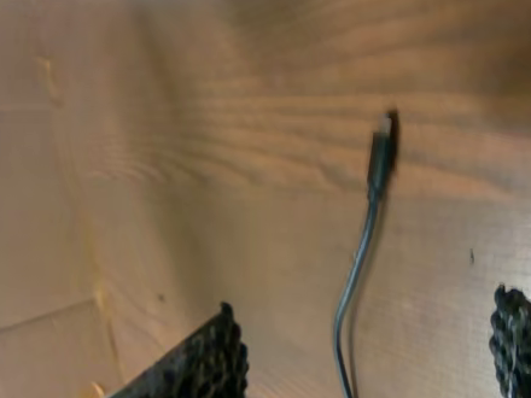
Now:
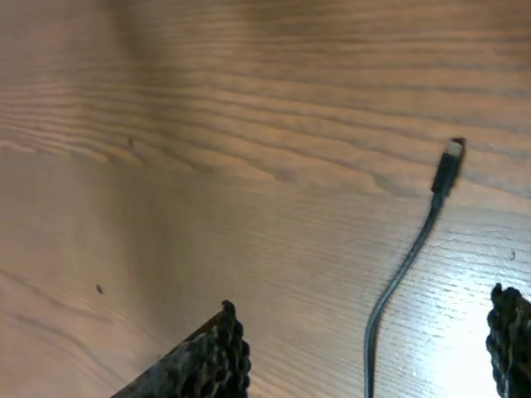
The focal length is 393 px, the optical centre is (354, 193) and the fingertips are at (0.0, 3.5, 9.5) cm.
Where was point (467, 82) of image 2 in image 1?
[390, 38]
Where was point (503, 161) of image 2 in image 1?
[443, 133]
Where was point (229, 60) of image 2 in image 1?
[215, 65]
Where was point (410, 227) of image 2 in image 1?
[360, 227]
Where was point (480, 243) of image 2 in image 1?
[434, 242]
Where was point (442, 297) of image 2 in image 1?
[401, 305]
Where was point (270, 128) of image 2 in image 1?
[239, 130]
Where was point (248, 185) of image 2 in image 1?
[231, 191]
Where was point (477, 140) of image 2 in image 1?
[411, 111]
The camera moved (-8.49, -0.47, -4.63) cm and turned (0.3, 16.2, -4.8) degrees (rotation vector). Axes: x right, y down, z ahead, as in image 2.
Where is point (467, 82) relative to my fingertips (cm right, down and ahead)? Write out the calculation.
Match in image 1: (390, 38)
Lens distortion: small
With the camera's turn undone = (390, 38) rotated by (-0.3, -16.2, 4.8) degrees = (291, 38)
Disparity in x = 291 − 467 = -176 px
Pixels from centre = 291 − 354 = -63 px
Depth = (focal length × move right − pixels from centre × move ahead) ÷ disparity = (393 × (-8.49) − (-63) × (-4.63)) ÷ (-176) = (-3336.57 − 291.69) ÷ (-176) = -3628.26 ÷ (-176) = 20.6 cm
Right of the camera = (x − centre x) × depth ÷ focal length = (467 − 354) × 20.6 ÷ 393 = 5.9 cm
Down from the camera = (y − centre y) × depth ÷ focal length = (82 − 193) × 20.6 ÷ 393 = -5.8 cm
From the fingertips = (right, down, depth) − fingertips = (5.9, -5.8, 20.6) − (0.0, 3.5, 9.5) = (5.9, -9.3, 11.1) cm
Between the fingers? no
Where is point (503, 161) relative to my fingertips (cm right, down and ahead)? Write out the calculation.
Match in image 1: (443, 133)
Lens distortion: small
With the camera's turn undone = (443, 133) rotated by (-0.3, -16.2, 4.8) degrees = (335, 139)
Disparity in x = 335 − 503 = -168 px
Pixels from centre = 335 − 354 = -19 px
Depth = (focal length × move right − pixels from centre × move ahead) ÷ disparity = (393 × (-8.49) − (-19) × (-4.63)) ÷ (-168) = (-3336.57 − 87.97) ÷ (-168) = -3424.54 ÷ (-168) = 20.4 cm
Right of the camera = (x − centre x) × depth ÷ focal length = (503 − 354) × 20.4 ÷ 393 = 7.7 cm
Down from the camera = (y − centre y) × depth ÷ focal length = (161 − 193) × 20.4 ÷ 393 = -1.7 cm
From the fingertips = (right, down, depth) − fingertips = (7.7, -1.7, 20.4) − (0.0, 3.5, 9.5) = (7.7, -5.2, 10.9) cm
Between the fingers? no
